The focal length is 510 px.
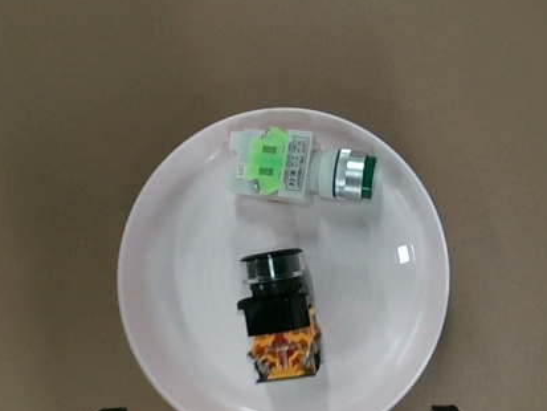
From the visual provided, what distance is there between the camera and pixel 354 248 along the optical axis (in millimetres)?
284

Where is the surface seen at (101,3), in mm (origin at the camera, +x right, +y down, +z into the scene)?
(-112, -132, 350)

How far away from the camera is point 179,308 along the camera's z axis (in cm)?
30.3

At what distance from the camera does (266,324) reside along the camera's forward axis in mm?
264

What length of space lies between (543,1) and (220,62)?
0.627ft

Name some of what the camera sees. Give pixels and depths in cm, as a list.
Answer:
- switch [278, 321]: 26.3 cm
- plate [171, 306]: 30.4 cm

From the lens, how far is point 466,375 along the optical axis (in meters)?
0.26

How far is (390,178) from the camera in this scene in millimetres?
279

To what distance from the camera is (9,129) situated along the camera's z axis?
353 millimetres

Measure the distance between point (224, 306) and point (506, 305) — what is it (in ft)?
0.51

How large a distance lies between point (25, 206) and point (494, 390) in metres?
0.30

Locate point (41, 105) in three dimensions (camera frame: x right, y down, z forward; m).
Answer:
(-0.151, -0.065, 0.350)

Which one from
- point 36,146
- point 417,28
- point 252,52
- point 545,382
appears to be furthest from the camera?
point 36,146

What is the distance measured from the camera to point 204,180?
1.012ft

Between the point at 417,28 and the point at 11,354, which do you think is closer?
the point at 417,28

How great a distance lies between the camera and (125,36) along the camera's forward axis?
0.34m

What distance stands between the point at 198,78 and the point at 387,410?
0.22 metres

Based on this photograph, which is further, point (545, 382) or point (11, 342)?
point (11, 342)
